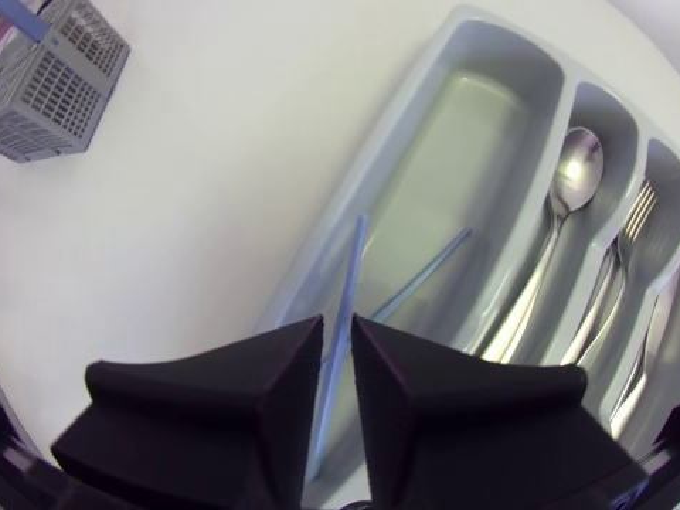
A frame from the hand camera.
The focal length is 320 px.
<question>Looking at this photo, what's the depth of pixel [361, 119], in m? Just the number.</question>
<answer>0.21</answer>
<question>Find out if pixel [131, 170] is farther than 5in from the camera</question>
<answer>yes</answer>
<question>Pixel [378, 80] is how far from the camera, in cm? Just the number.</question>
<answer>21</answer>
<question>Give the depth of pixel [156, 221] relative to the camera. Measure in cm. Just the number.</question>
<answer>22</answer>
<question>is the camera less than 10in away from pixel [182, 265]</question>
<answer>yes</answer>
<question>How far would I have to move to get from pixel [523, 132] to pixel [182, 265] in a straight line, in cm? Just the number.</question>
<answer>26</answer>
